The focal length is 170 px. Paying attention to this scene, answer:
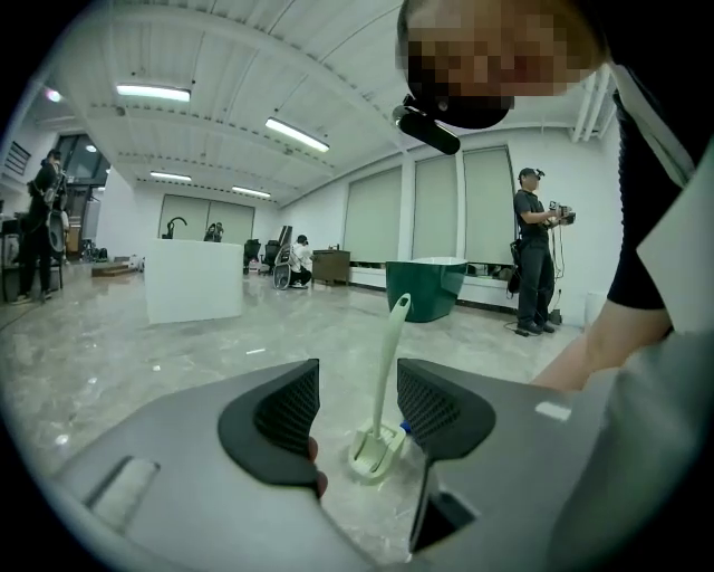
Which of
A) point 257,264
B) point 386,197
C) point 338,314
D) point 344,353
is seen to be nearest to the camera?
point 344,353

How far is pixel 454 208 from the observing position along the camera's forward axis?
2391 millimetres

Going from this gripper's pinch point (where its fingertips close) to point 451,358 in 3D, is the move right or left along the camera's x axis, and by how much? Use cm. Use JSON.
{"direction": "right", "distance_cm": 48.2}

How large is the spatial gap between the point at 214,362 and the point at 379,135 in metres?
3.696

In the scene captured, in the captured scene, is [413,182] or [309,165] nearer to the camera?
[413,182]

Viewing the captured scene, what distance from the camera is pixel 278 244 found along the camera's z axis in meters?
5.152

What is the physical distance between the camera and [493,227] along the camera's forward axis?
6.640 feet

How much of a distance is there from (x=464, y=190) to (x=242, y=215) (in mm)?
6838

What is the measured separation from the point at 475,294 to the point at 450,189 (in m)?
1.755

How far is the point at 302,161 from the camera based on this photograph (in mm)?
3094

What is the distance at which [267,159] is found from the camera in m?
3.164

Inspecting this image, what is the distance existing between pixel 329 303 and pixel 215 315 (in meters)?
1.172

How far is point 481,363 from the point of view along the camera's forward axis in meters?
0.718

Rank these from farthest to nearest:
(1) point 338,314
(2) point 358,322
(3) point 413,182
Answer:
(3) point 413,182 > (1) point 338,314 > (2) point 358,322

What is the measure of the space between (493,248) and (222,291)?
10.433 ft

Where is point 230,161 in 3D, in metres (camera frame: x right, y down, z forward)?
(-3.195, -2.918, 2.963)

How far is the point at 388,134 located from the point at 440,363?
3.159m

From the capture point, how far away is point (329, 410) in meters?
0.451

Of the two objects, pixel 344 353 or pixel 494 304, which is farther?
pixel 494 304

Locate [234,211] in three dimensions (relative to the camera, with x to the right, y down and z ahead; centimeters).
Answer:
(-458.9, -250.5, 501.7)

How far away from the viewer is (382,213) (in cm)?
331.9

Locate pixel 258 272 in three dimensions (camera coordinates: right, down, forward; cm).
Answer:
(-303.3, -24.7, 450.7)

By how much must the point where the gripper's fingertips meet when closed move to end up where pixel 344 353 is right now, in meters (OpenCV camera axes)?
(-0.094, 0.328, 0.717)

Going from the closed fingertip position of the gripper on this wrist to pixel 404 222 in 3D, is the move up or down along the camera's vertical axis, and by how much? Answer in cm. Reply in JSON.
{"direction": "up", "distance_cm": 108.4}

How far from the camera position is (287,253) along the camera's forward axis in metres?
2.769

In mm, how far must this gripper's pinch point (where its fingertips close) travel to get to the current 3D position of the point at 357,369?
680
